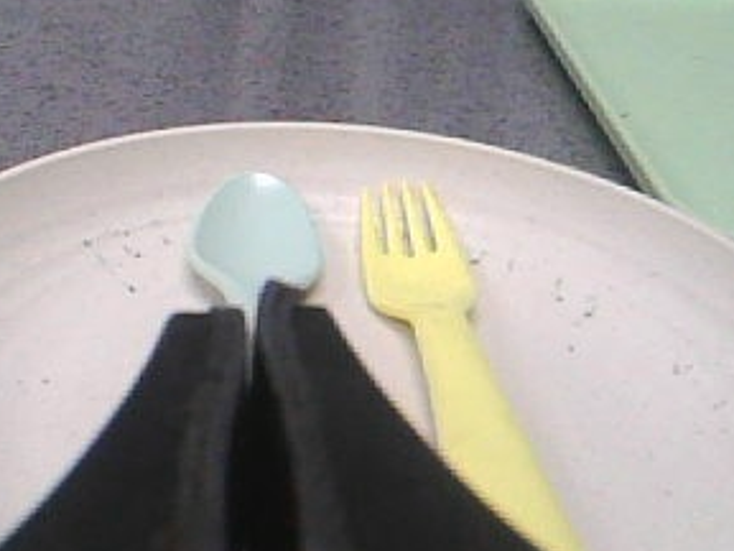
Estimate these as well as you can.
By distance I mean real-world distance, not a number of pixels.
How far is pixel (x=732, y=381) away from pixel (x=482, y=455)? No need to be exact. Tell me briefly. Estimated: 7 centimeters.
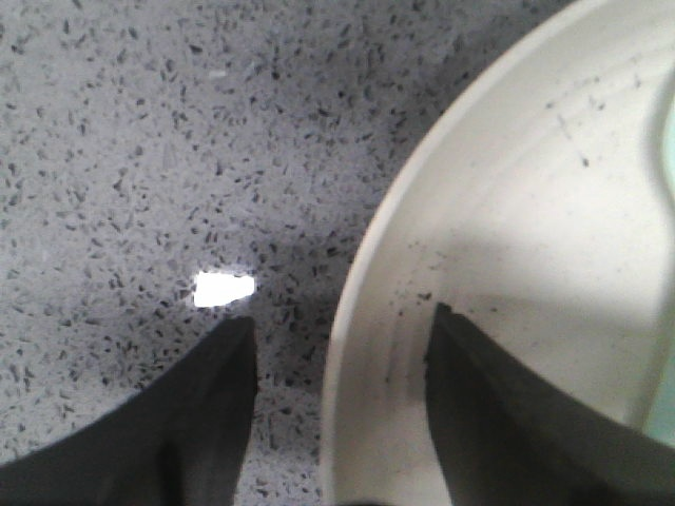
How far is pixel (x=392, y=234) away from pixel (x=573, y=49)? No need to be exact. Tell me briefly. Estimated: 5 centimeters.
